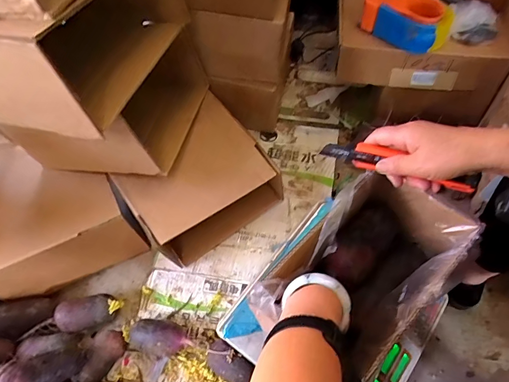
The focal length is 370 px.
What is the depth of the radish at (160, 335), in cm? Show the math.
Endpoints: (128, 336), (190, 340)
Actual span ~ 11.2 cm
Apparent span = sqrt((190 - 128)**2 + (340 - 336)**2) = 62 px
Distance = focal length * actual span / apparent span = 370 * 11.2 / 62 = 66.8 cm
